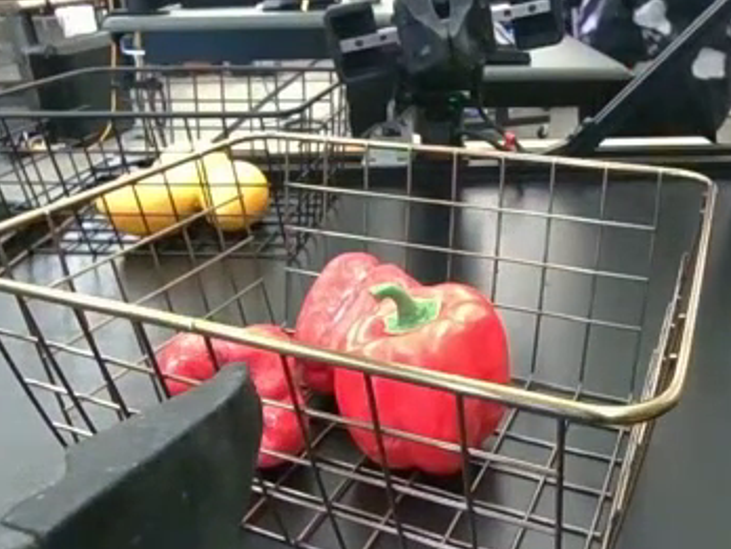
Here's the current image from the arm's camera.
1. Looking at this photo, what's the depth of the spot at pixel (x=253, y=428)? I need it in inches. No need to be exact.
4 inches.
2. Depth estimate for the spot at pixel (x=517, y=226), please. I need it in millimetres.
Estimated at 584 millimetres.
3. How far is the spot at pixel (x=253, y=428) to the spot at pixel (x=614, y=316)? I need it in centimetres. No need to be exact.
It comes to 38 centimetres.
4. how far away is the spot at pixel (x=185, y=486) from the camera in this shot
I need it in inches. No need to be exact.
I'd estimate 3 inches.
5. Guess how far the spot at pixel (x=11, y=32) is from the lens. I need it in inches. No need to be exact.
Roughly 191 inches.
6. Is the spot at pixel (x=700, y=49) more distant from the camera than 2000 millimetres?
No.
